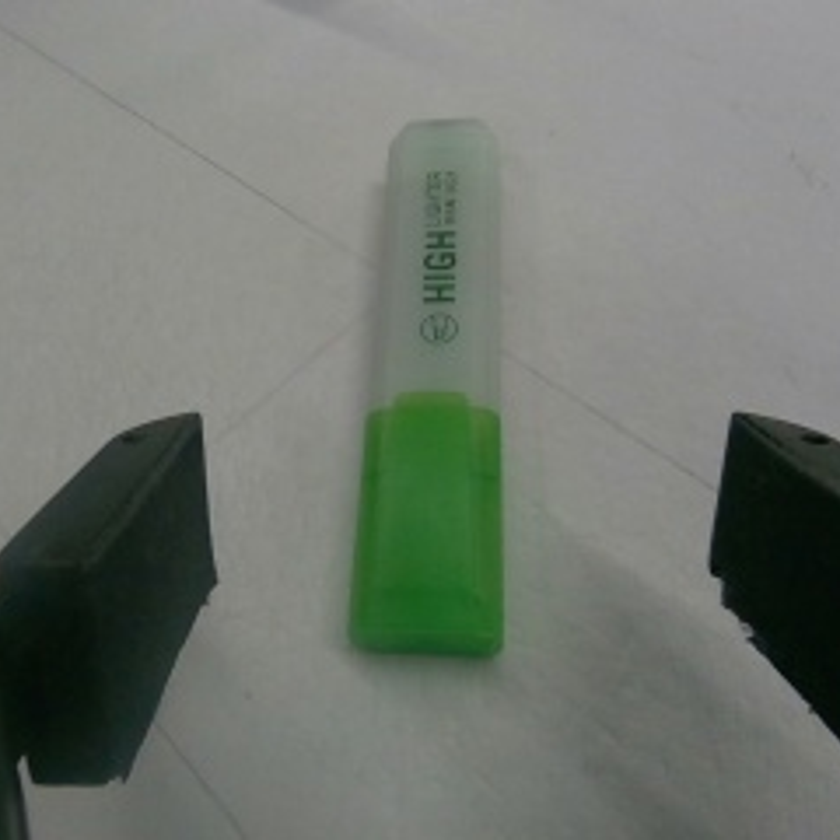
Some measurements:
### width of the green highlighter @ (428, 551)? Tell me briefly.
Around 2.1 centimetres across.

